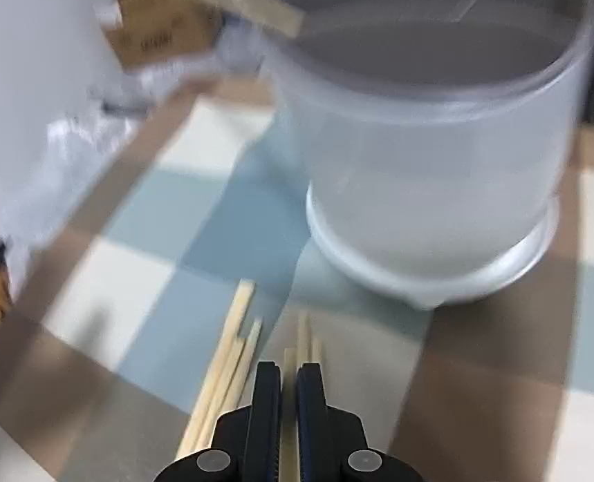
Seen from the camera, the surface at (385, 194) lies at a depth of 13.8 cm.
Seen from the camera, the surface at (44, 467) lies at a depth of 15.5 cm.
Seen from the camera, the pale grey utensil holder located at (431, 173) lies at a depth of 12.5 cm.
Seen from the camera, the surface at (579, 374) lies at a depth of 13.5 cm.
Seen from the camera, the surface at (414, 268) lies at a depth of 16.4 cm.
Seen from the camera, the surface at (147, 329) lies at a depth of 19.1 cm.
